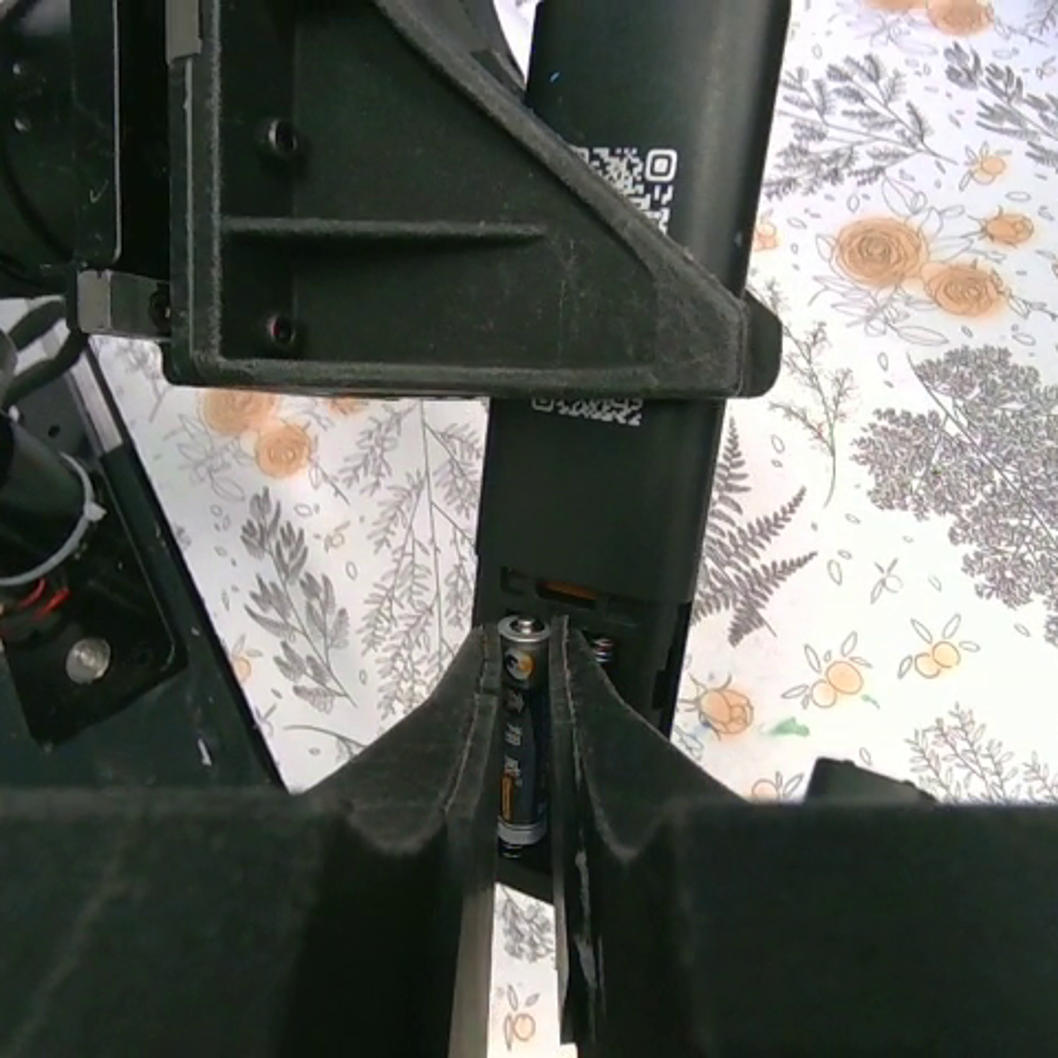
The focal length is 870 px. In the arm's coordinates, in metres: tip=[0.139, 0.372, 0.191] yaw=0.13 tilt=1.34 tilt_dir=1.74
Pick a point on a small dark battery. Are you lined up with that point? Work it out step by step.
Small dark battery: pixel (523, 821)
Going straight down, the gripper lands at: (528, 650)
Gap right in the image ~ -0.002 m
Gap up in the image ~ -0.028 m
Image right, in the arm's axes = (cos(yaw), sin(yaw)) = (cos(0.13), sin(0.13)) = (0.992, 0.130)
Image up, in the arm's axes = (-sin(yaw), cos(yaw)) = (-0.130, 0.992)
Move = gap right * image right + gap up * image up = -0.002 * (0.992, 0.130) + (-0.028) * (-0.130, 0.992) = (0.002, -0.028) m
Goal = tip + move = (0.139, 0.372) + (0.002, -0.028) = (0.141, 0.344) m
Length of the move = sqrt(0.002**2 + (-0.028)**2) = 0.028 m
Lined up (within 0.02 m)? 0.028 >= 0.02, so no
